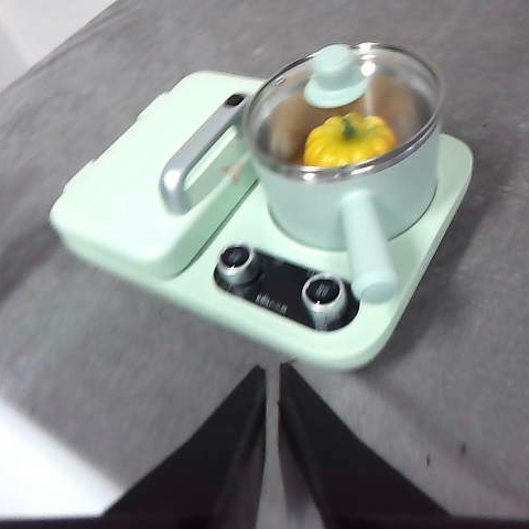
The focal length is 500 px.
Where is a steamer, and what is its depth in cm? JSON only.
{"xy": [349, 203], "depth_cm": 36.6}
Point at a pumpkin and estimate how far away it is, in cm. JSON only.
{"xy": [349, 137], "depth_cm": 42.5}
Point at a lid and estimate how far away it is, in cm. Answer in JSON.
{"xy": [393, 93], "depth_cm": 41.1}
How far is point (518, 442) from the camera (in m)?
0.349
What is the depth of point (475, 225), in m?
0.471
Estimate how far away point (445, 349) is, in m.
0.403
